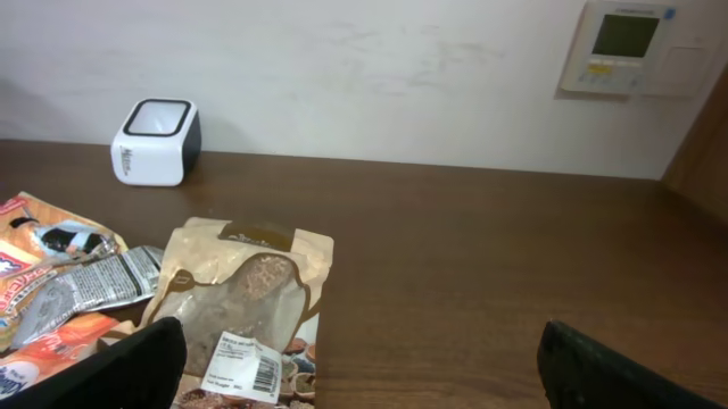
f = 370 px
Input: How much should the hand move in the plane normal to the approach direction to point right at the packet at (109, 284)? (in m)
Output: Move the gripper 0.199 metres to the left and 0.108 metres down.
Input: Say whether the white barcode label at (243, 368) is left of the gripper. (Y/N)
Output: Y
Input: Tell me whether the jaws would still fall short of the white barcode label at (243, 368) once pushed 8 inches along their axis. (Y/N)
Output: N
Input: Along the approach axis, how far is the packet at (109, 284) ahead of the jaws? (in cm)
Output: The packet at (109, 284): 16.3 centimetres.
